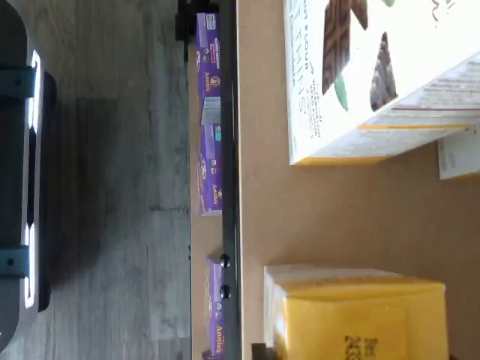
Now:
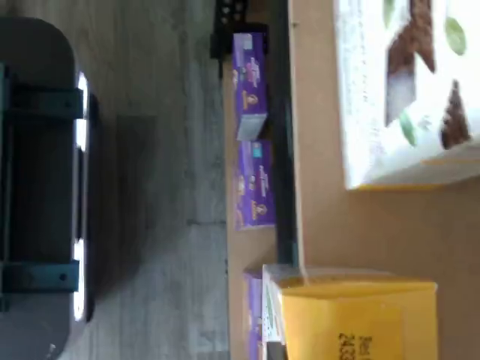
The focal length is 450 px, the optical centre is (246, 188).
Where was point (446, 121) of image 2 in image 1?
[375, 80]
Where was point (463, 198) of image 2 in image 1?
[408, 174]
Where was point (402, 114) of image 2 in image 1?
[337, 77]
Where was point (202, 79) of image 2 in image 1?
[166, 61]
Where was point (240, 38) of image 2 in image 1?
[203, 18]
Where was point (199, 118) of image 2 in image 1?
[164, 101]
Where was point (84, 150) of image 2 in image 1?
[36, 131]
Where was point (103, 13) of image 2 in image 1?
out of view
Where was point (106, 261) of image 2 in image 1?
[65, 247]
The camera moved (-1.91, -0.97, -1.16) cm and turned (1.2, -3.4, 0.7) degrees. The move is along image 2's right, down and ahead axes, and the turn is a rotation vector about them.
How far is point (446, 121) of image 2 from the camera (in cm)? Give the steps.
Same point in image 1: (375, 80)
Lens distortion: small
Without the rotation = (375, 80) rotated by (-1.2, 3.4, -0.7) degrees = (402, 86)
Shift in x = 402 - 446 = -44 px
Pixels from centre = 402 - 246 = 156 px
Depth = (focal length × move right - pixels from centre × move ahead) / shift = (450 × (-1.91) - 156 × (-1.16)) / (-44) = (-859.5 - (-180.96)) / (-44) = -678.54 / (-44) = 15.4 cm
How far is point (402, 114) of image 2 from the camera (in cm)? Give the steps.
Same point in image 1: (337, 77)
Lens distortion: small
Without the rotation = (337, 77) rotated by (-1.2, 3.4, -0.7) degrees = (363, 84)
Shift in x = 363 - 402 = -39 px
Pixels from centre = 363 - 246 = 117 px
Depth = (focal length × move right - pixels from centre × move ahead) / shift = (450 × (-1.91) - 117 × (-1.16)) / (-39) = (-859.5 - (-135.72)) / (-39) = -723.78 / (-39) = 18.6 cm
